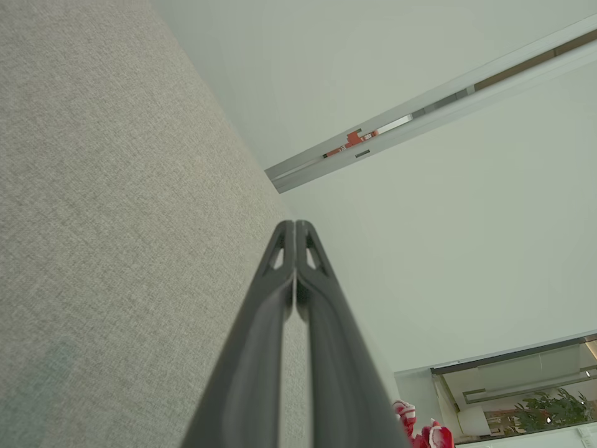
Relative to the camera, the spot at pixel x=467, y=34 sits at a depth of 57 cm.
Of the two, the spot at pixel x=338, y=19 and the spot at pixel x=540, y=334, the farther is the spot at pixel x=540, y=334.
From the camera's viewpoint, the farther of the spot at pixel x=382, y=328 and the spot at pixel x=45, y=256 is the spot at pixel x=382, y=328.
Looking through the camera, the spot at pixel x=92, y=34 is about 22 cm away.
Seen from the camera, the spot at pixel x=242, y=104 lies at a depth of 67 cm.
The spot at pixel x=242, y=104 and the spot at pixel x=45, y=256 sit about 61 cm from each other.
